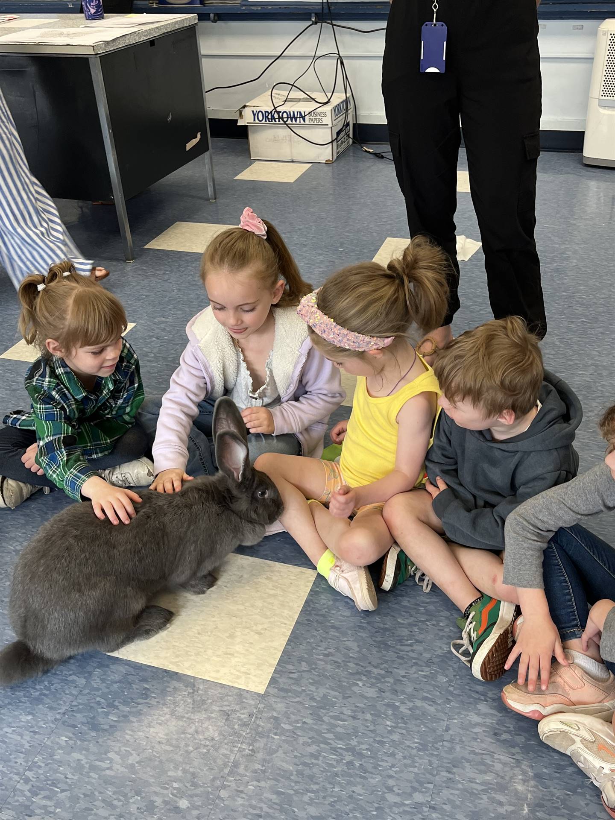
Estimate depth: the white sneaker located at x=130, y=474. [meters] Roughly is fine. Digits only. 2.4
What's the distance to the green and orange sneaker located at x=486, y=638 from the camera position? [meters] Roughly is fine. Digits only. 2.0
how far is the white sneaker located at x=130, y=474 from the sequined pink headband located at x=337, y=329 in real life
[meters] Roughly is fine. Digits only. 0.6
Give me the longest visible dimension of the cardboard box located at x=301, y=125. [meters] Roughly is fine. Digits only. 0.4
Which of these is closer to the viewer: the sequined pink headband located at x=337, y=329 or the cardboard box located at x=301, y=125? sequined pink headband
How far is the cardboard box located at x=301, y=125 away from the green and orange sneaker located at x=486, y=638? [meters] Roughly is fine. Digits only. 2.4
